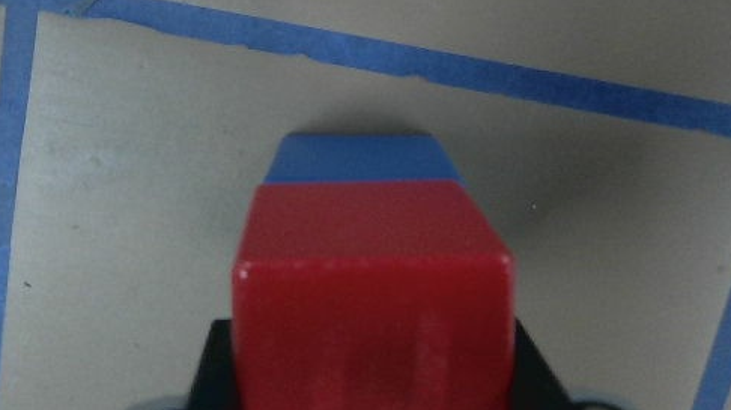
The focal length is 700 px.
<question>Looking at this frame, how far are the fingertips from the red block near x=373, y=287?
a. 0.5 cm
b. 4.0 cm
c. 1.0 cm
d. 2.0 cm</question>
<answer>b. 4.0 cm</answer>
